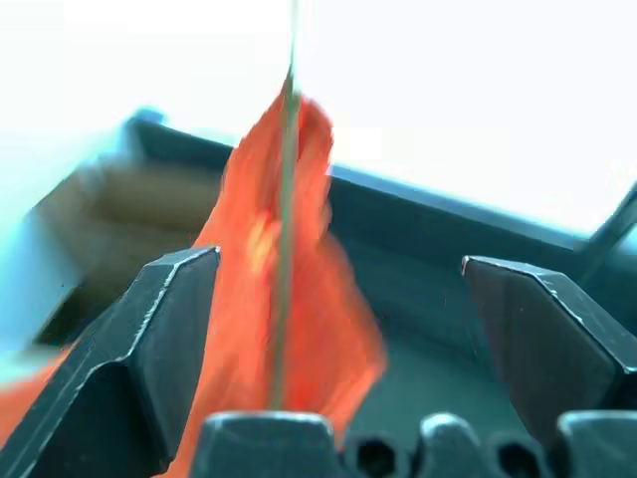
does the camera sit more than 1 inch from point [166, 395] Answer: Yes.
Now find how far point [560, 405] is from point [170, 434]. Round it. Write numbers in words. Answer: Three inches.
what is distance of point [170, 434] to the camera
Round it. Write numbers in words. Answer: Three inches.
